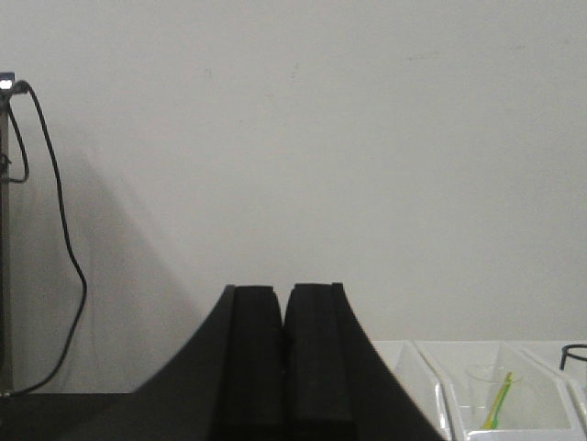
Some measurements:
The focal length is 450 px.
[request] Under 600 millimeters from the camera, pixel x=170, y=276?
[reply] no
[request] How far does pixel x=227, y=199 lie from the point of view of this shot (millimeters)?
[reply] 874 millimeters
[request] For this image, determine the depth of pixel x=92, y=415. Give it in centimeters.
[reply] 75.7 centimeters
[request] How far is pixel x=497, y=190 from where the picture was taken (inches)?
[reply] 32.7 inches
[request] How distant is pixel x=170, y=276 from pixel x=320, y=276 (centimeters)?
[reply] 29.1 centimeters
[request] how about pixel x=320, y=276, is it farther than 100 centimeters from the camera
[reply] no
